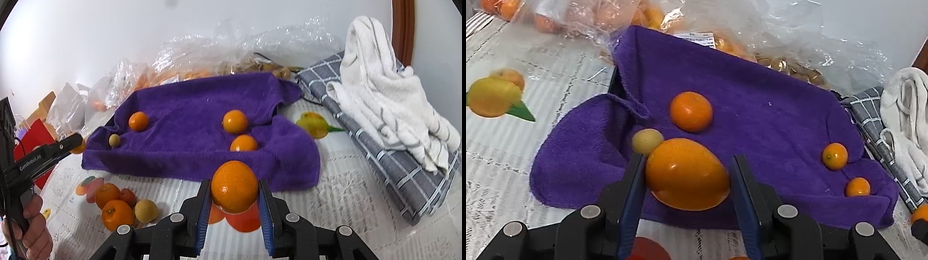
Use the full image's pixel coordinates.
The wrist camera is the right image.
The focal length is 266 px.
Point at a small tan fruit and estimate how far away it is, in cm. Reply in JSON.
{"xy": [648, 140], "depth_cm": 20.1}
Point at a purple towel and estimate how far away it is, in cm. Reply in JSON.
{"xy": [757, 122], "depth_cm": 30.6}
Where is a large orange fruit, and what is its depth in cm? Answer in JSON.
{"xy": [687, 174], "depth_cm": 10.6}
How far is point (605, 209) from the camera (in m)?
0.077
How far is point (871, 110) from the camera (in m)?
0.400
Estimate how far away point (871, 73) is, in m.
0.392
